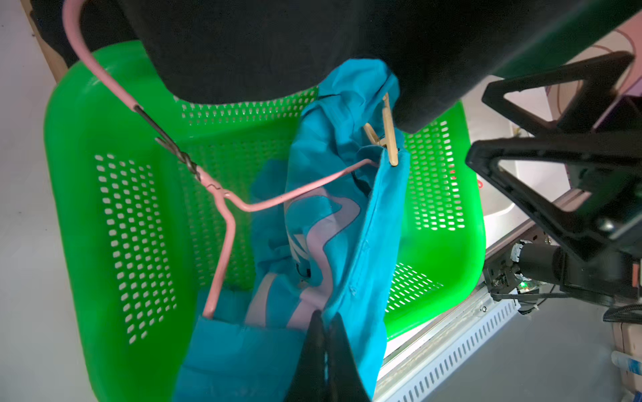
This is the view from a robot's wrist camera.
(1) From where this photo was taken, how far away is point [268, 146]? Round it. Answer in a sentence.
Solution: Point [268, 146] sits 27cm from the camera.
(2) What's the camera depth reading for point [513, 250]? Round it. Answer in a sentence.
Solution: The range from the camera to point [513, 250] is 42cm.
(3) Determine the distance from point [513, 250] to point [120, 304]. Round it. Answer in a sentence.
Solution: The real-world distance between point [513, 250] and point [120, 304] is approximately 56cm.
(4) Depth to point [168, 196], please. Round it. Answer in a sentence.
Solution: The photo places point [168, 196] at a depth of 23cm.
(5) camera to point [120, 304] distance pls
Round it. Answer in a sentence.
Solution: Point [120, 304] has a depth from the camera of 16cm.
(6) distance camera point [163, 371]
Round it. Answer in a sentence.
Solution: Along the camera's viewing axis, point [163, 371] is 17cm out.
